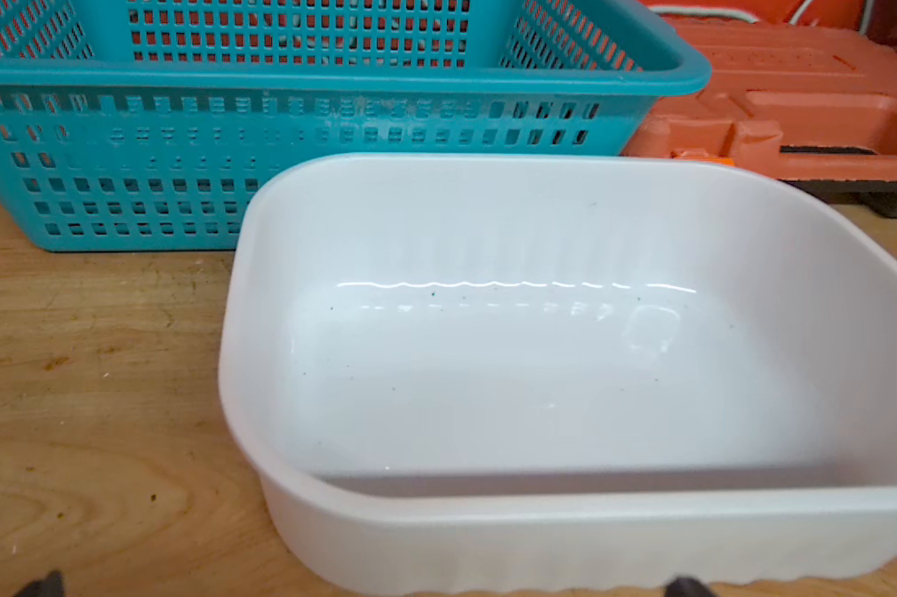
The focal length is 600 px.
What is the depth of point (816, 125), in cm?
36.7
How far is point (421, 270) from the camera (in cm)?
28.5
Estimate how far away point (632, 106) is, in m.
0.256
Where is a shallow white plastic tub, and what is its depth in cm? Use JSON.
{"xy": [564, 370], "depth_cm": 25.8}
